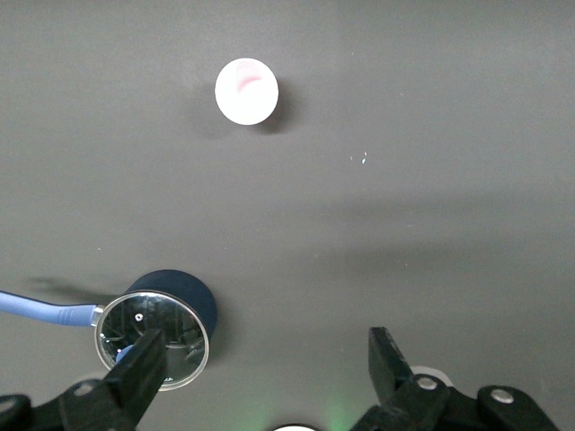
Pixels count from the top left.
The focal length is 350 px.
Depth estimate for the spot at pixel (x=404, y=417), please.
=> 86 mm.
what is distance of the spot at pixel (x=222, y=294) to the camera
=> 591 mm.
What's the as-the-crow-flies distance from the spot at pixel (x=404, y=417) to the small dark pot seen at (x=172, y=310)?
=> 492 mm.
I'd like the distance from the camera to the spot at pixel (x=139, y=195).
=> 544 mm.
Between the spot at pixel (x=558, y=417) and the spot at pixel (x=445, y=256), which is further from where the shot was taken?
=> The spot at pixel (x=558, y=417).
How much distance lies between the spot at pixel (x=139, y=195) and the spot at pixel (x=558, y=417), point to point?
=> 845 mm.
